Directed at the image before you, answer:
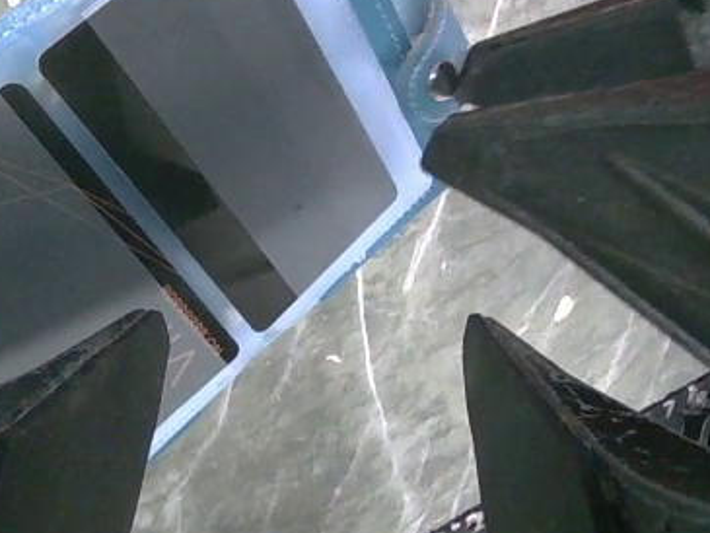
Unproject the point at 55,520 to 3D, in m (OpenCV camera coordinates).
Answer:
(-0.037, 0.031, 0.093)

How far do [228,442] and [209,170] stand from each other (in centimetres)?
8.4

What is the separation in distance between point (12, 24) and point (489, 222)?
15.3cm

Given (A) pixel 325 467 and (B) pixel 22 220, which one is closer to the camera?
(B) pixel 22 220

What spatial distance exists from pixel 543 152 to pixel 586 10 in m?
0.036

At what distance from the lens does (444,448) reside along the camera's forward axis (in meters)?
0.273

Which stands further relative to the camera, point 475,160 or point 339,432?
point 339,432

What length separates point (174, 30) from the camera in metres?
0.155

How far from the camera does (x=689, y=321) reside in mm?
146

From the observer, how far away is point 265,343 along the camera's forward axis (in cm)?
19.6

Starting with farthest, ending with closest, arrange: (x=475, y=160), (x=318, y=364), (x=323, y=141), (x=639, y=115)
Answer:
(x=318, y=364)
(x=323, y=141)
(x=475, y=160)
(x=639, y=115)

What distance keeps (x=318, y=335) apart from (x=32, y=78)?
0.357 feet

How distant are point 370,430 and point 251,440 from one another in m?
0.045

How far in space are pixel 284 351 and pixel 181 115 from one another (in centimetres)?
8.0

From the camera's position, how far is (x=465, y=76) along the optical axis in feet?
0.557

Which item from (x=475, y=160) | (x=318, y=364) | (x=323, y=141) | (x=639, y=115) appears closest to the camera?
(x=639, y=115)

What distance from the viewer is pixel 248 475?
0.735 feet

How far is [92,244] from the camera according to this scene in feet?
0.527

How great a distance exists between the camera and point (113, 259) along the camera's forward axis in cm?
16.4

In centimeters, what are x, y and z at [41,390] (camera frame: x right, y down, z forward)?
(-4.0, 1.6, 9.7)

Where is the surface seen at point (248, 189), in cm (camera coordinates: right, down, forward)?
(-2.5, -1.8, 17.8)

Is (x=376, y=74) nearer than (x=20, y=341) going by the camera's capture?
No

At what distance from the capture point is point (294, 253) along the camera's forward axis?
19.2 centimetres
